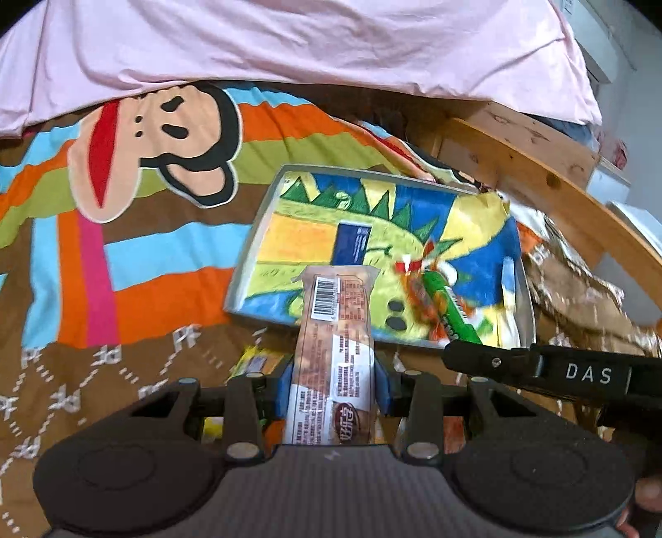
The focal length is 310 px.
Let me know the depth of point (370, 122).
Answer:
64.7 centimetres
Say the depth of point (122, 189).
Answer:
33.5 centimetres
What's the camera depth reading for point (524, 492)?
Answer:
4.0 centimetres
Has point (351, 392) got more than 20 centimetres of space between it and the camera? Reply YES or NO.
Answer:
NO
